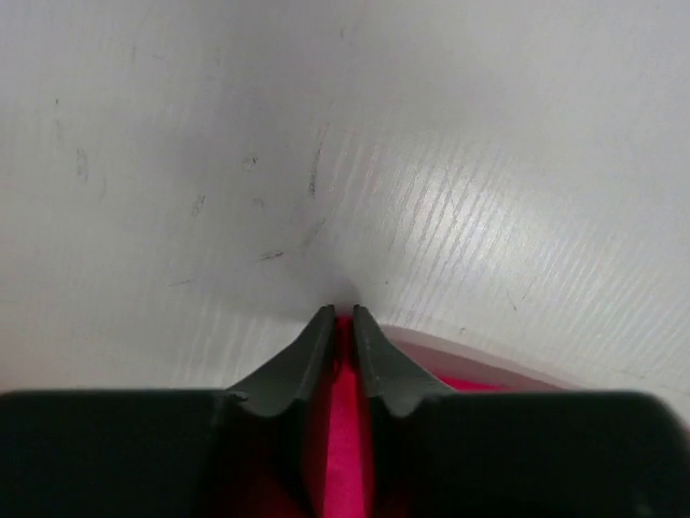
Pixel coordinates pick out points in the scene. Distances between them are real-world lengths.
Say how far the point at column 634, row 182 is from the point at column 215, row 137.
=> 5.3 inches.
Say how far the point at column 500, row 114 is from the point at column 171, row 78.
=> 3.8 inches.
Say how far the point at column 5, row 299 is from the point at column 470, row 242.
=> 6.4 inches.
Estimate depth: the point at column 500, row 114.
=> 5.0 inches.
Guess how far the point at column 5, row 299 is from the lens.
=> 5.8 inches.
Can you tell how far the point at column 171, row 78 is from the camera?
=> 4.8 inches.
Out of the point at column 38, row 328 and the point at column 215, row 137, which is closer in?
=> The point at column 215, row 137.
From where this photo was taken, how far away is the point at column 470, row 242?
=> 5.6 inches.
